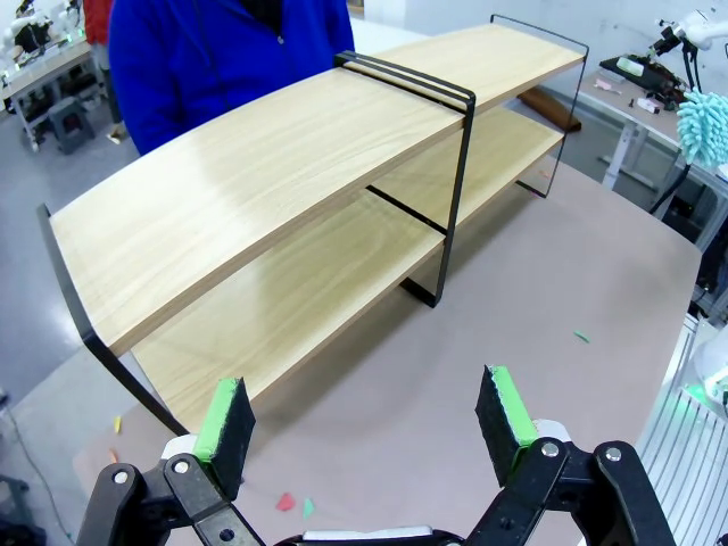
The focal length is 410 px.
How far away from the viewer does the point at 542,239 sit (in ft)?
2.512

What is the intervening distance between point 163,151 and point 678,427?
0.986m

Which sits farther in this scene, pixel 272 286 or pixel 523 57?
pixel 523 57

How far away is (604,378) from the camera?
0.569 meters

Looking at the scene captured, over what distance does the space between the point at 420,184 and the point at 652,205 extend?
2.336 m

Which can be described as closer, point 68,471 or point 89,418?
point 68,471

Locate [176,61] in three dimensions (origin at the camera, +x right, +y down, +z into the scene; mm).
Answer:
(-302, -351, 556)

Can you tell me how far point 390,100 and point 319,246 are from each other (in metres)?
0.209

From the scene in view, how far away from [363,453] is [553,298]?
41.7cm

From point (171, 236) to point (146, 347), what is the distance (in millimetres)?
212

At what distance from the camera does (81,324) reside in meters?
0.218

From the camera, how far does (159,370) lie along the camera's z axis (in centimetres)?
41.8

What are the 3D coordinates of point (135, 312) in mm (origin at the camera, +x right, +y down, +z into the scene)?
(-153, 22, 248)

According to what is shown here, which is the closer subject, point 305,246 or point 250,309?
point 250,309

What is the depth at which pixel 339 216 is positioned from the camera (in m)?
0.574

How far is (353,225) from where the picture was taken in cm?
56.2

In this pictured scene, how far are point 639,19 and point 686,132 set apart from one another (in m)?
2.605

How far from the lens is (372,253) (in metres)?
0.528

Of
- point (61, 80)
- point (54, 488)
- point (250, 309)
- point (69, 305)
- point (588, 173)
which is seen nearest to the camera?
point (69, 305)

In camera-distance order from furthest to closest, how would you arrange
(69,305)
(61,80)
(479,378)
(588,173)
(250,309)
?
(61,80), (588,173), (479,378), (250,309), (69,305)

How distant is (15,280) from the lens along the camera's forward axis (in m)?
1.872

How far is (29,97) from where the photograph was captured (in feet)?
8.913

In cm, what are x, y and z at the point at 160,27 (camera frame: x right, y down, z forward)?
(-31.7, -39.3, 50.6)
